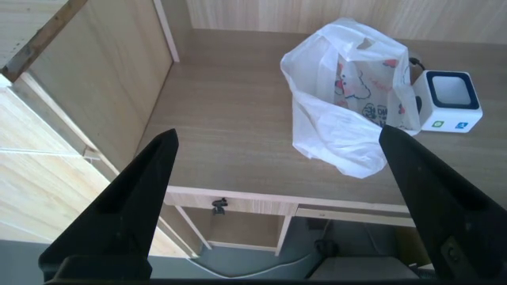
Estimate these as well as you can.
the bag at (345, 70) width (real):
235mm
